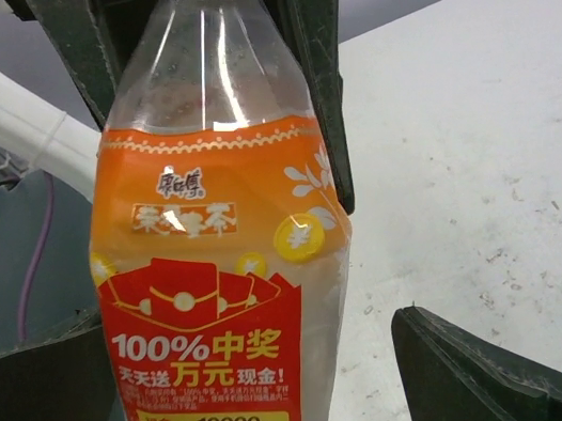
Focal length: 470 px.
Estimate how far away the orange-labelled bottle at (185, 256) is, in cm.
10.5
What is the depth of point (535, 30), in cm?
63.5
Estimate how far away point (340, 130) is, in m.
0.144
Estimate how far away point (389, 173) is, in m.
0.586
